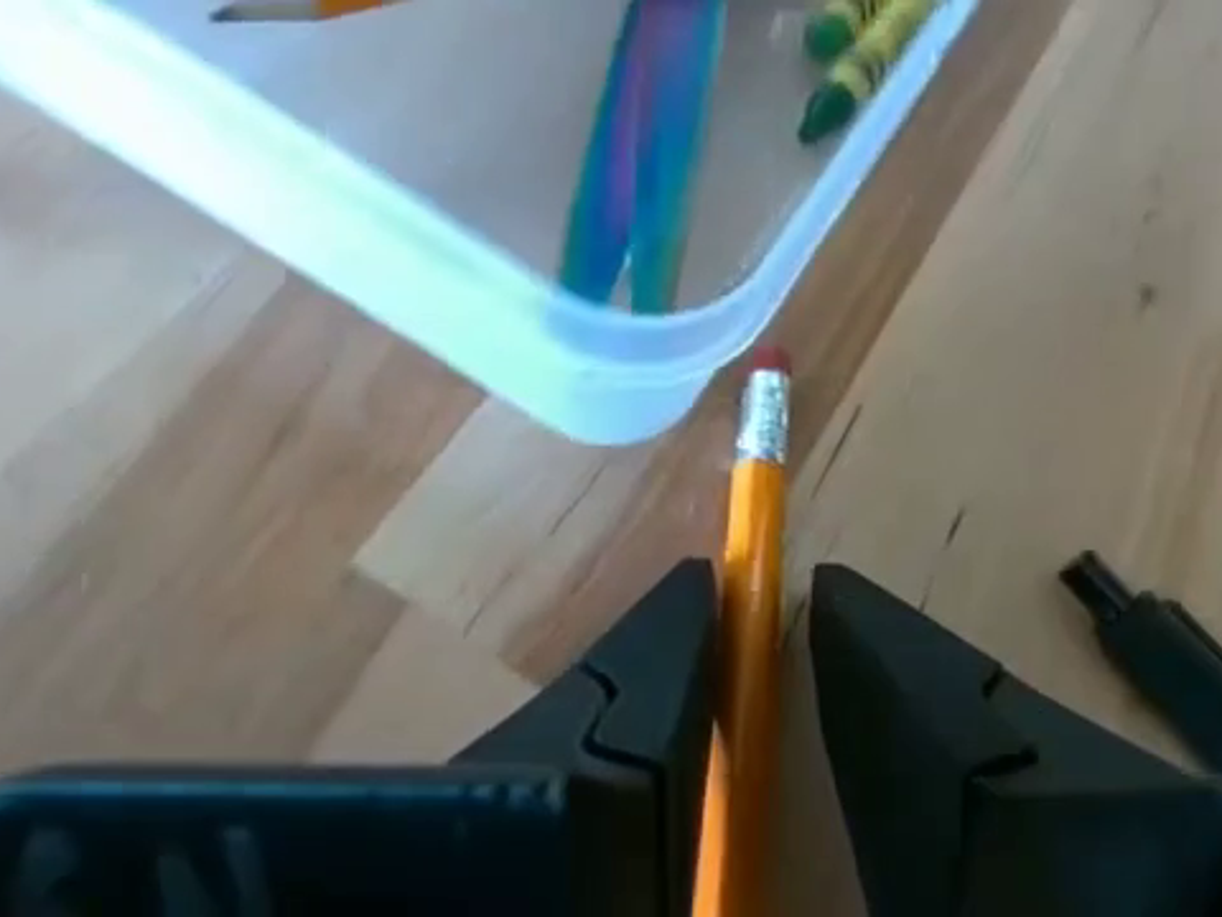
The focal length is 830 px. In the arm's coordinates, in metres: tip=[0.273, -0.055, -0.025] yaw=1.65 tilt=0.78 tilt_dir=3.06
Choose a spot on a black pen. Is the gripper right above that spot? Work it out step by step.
Black pen: pixel (1190, 676)
Spot straight below the gripper: (774, 608)
Error right in the image ≈ 0.043 m
Error up in the image ≈ -0.011 m
Image right, in the arm's axes = (cos(yaw), sin(yaw)) = (cos(1.65), sin(1.65)) = (-0.079, 0.997)
Image up, in the arm's axes = (-sin(yaw), cos(yaw)) = (-0.997, -0.079)
Move = error right · image right + error up · image up = 0.043 · (-0.079, 0.997) + (-0.011) · (-0.997, -0.079) = (0.008, 0.044) m
New position = tip + move = (0.273, -0.055) + (0.008, 0.044) = (0.281, -0.011) m
Distance to move = √(0.008² + 0.044²) = 0.045 m
Lined up (within 0.02 m)? 0.045 ≥ 0.02, so no
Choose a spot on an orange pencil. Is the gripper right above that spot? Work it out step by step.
Orange pencil: pixel (754, 520)
Spot straight below the gripper: (774, 608)
Error right in the image ≈ -0.006 m
Error up in the image ≈ 0.005 m
Image right, in the arm's axes = (cos(yaw), sin(yaw)) = (cos(1.65), sin(1.65)) = (-0.079, 0.997)
Image up, in the arm's axes = (-sin(yaw), cos(yaw)) = (-0.997, -0.079)
Move = error right · image right + error up · image up = -0.006 · (-0.079, 0.997) + 0.005 · (-0.997, -0.079) = (-0.005, -0.006) m
New position = tip + move = (0.273, -0.055) + (-0.005, -0.006) = (0.268, -0.061) m
Distance to move = √((-0.005)² + (-0.006)²) = 0.008 m
Lined up (within 0.02 m)? 0.008 < 0.02, so yes
